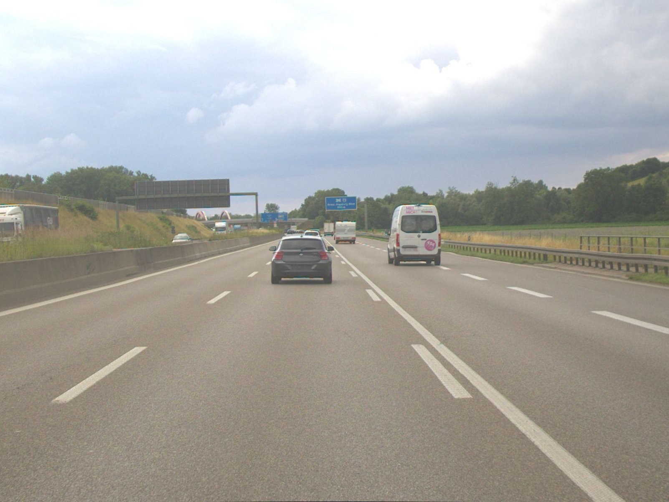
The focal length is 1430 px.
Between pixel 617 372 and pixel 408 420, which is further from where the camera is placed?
pixel 617 372

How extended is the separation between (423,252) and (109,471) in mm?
51787

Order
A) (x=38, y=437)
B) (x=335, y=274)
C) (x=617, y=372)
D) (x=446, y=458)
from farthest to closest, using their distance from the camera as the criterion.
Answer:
(x=335, y=274) → (x=617, y=372) → (x=38, y=437) → (x=446, y=458)

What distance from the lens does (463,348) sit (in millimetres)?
18793

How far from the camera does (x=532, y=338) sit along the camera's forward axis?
799 inches

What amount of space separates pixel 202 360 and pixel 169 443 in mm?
6667

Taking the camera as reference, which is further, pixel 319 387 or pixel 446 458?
pixel 319 387

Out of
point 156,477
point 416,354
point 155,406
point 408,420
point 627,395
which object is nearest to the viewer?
point 156,477

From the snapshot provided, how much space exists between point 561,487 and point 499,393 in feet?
16.5

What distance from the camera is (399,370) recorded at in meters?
15.8

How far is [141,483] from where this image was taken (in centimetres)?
865

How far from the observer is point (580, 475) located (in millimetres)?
9037

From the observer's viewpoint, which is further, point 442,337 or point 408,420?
point 442,337

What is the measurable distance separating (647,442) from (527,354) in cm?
746

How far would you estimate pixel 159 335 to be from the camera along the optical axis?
21407mm

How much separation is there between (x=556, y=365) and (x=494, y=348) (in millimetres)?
2428

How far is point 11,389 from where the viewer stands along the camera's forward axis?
45.8ft

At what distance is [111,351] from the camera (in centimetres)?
1835

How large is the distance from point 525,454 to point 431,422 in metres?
1.75

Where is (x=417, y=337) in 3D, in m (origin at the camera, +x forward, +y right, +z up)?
(20.71, 1.20, -1.24)

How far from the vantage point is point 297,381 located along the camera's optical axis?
48.1ft

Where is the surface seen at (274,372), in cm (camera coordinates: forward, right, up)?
(1554, -65, -131)

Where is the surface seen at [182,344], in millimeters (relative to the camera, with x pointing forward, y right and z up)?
(19313, -2048, -1248)
